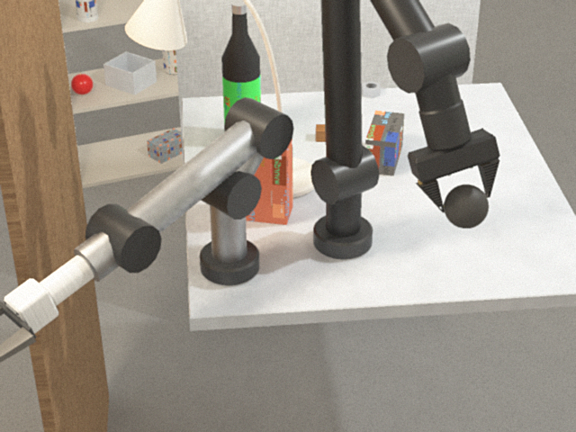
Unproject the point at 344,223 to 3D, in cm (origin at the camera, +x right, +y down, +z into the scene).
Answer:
(9.7, 1.3, 189.9)

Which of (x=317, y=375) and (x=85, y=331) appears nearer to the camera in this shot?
(x=85, y=331)

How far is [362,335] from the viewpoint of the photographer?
3102 millimetres

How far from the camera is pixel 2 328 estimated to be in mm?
3133

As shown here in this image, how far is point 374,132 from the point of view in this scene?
2134 millimetres

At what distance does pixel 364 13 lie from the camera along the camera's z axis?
263.9 cm

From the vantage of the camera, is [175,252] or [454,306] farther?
[175,252]

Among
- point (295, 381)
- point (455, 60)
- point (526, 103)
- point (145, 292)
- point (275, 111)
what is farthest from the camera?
point (526, 103)

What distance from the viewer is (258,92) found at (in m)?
2.186

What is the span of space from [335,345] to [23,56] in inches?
60.79

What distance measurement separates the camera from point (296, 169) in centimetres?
213.3

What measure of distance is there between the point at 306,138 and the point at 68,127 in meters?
0.508

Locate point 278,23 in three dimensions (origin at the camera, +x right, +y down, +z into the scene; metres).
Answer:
(-0.023, -0.460, 2.632)

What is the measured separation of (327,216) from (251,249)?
0.479 feet

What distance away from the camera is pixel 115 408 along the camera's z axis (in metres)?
2.863

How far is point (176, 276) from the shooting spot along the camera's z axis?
10.928ft

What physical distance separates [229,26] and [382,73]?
15.85 inches

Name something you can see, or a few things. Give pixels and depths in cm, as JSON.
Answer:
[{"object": "ball", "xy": [466, 206], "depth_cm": 160.1}]
